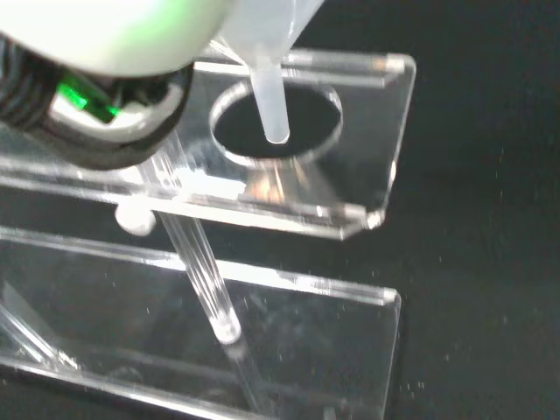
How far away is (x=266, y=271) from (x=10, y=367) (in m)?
0.169

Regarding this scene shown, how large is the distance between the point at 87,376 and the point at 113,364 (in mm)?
16

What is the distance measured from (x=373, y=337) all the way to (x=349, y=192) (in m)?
0.180

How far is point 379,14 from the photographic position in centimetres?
54.6

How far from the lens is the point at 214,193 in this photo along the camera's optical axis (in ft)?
0.546

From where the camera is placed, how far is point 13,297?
1.211 feet

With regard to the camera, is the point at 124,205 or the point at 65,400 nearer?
the point at 124,205

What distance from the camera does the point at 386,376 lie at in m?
0.300

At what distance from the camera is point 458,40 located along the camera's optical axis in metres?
0.500

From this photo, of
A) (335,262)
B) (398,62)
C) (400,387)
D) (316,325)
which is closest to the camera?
(398,62)

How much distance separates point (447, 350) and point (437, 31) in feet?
1.083

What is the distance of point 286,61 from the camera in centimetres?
19.8

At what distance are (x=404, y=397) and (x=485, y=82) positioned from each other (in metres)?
0.286

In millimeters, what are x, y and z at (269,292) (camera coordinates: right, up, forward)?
(-9, -53, 344)

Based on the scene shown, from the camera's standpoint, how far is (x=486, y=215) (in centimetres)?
36.6

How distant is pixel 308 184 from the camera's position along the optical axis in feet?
0.532

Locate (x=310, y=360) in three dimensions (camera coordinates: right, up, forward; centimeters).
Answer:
(1.6, -8.7, 31.1)

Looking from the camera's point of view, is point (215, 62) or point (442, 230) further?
point (442, 230)

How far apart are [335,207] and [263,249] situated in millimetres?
218

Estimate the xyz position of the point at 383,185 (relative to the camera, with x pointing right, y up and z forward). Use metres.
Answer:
(0.030, 0.008, 0.157)

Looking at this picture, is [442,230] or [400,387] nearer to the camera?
[400,387]

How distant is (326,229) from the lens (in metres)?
0.158

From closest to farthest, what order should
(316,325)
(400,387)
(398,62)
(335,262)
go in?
(398,62) → (400,387) → (316,325) → (335,262)
